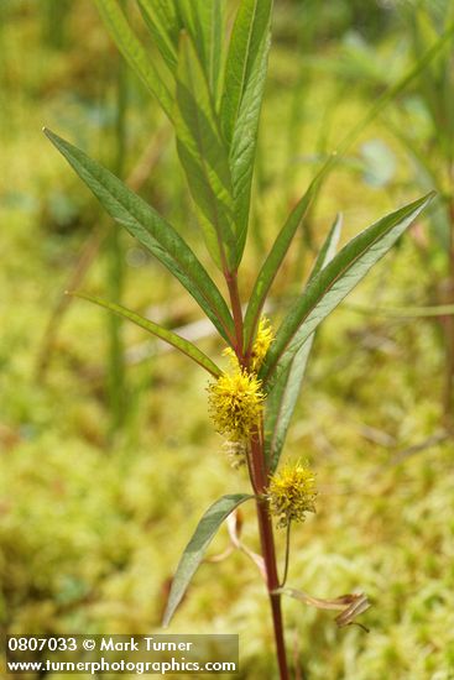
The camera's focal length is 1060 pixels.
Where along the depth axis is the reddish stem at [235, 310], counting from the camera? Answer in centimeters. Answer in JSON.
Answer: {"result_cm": 34}
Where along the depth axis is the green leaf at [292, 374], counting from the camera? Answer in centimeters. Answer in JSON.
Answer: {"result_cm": 38}
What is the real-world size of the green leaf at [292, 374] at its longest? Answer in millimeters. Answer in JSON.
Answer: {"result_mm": 94}
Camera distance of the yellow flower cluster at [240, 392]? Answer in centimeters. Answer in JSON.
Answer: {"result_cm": 33}
